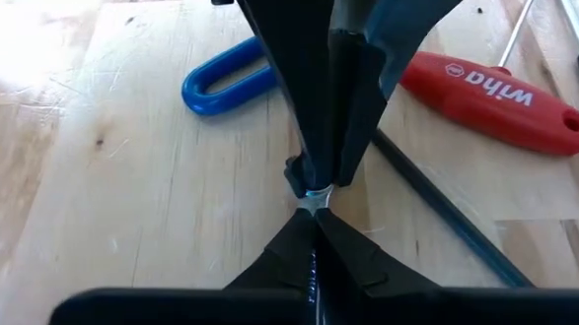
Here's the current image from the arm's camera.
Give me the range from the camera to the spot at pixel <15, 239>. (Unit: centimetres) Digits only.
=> 10.9
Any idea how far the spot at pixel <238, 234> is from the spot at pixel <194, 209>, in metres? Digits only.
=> 0.018
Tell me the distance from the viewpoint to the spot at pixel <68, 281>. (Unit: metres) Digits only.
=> 0.103
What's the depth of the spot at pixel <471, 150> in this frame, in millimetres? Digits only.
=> 118
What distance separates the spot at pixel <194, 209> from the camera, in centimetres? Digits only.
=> 11.1
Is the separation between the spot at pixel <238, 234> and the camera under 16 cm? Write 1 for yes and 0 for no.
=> 1
